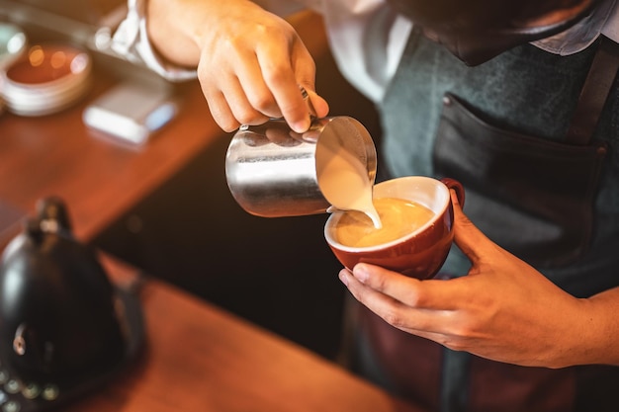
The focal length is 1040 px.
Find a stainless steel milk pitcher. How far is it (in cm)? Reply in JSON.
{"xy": [293, 165], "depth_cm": 72.4}
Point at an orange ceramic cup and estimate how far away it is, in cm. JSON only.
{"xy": [415, 243], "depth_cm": 72.0}
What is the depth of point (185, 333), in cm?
99.3
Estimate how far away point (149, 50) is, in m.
0.94
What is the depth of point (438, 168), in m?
0.95
